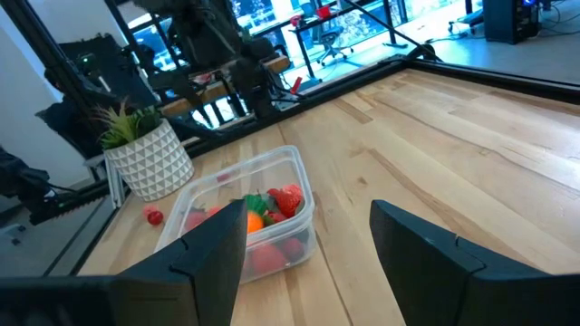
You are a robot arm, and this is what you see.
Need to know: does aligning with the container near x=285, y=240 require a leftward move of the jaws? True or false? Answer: True
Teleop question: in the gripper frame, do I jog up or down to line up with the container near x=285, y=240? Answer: Down
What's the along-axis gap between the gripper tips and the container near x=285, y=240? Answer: 6 inches
